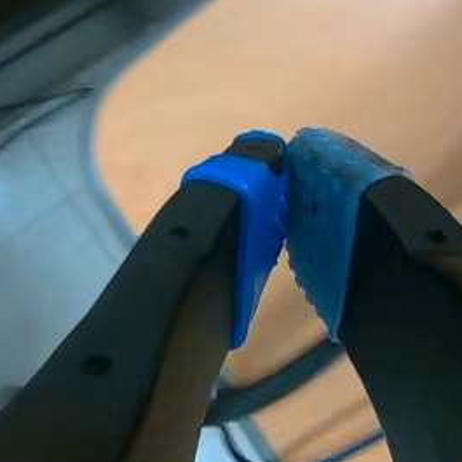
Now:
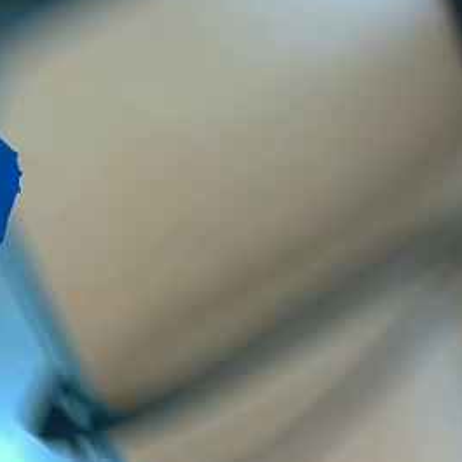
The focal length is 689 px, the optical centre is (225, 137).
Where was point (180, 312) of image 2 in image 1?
hidden
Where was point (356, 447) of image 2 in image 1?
out of view
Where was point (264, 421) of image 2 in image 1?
hidden
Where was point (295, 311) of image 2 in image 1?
hidden
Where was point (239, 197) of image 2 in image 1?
hidden
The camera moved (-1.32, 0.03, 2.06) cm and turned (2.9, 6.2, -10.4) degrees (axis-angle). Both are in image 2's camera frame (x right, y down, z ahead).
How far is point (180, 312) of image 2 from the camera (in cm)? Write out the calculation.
Same point in image 1: hidden, so can't triangulate
Depth ≈ 34.2 cm
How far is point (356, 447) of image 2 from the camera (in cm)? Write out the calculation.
Same point in image 1: out of view, so can't triangulate
Depth ≈ 35.6 cm
